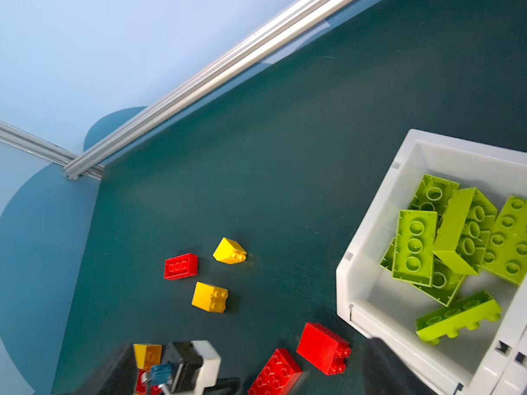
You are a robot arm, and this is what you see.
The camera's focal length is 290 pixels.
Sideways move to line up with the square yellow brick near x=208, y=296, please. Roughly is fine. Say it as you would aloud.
left: four centimetres
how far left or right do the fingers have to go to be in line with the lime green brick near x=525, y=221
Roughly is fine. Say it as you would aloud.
right: twenty-four centimetres
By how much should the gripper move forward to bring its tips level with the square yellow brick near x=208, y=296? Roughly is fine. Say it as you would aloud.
twenty-five centimetres
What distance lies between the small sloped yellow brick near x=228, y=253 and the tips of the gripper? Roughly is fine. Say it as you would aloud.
thirty-three centimetres
